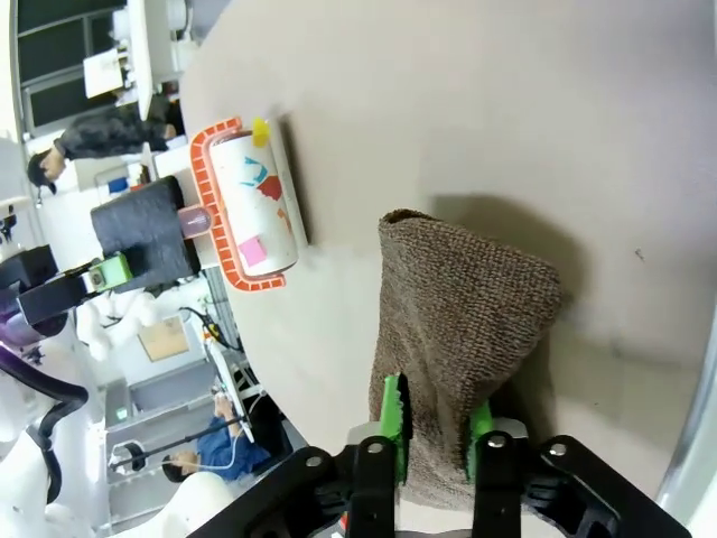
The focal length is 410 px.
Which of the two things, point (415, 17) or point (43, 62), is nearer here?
point (415, 17)

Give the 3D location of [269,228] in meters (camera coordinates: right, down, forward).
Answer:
(-0.059, -0.038, 0.286)

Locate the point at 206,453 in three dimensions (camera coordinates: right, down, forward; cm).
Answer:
(-95.3, 112.6, 240.5)

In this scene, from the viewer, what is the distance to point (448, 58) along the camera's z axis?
0.472ft

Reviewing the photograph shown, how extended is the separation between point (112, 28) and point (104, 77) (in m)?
1.177

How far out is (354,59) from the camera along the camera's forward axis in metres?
0.195

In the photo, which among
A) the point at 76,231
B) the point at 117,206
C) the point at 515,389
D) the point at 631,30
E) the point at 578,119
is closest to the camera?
the point at 631,30

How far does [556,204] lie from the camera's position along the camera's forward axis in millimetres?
126

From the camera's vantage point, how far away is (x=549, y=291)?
10.8cm

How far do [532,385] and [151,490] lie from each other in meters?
4.492

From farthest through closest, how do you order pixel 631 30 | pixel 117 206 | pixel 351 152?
pixel 117 206 → pixel 351 152 → pixel 631 30

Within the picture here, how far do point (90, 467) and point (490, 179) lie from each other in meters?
4.573

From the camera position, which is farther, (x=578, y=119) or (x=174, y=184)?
(x=174, y=184)

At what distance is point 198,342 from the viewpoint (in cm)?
281.5

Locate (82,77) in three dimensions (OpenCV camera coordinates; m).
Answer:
(-3.538, -2.665, 4.054)

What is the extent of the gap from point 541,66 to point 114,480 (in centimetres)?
484.4

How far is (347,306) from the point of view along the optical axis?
297mm

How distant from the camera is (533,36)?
10.8 centimetres

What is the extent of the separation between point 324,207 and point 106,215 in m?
0.176

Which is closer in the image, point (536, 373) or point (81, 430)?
point (536, 373)

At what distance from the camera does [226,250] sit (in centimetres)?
29.3

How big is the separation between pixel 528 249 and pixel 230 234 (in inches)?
8.35

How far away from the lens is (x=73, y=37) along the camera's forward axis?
371.3cm
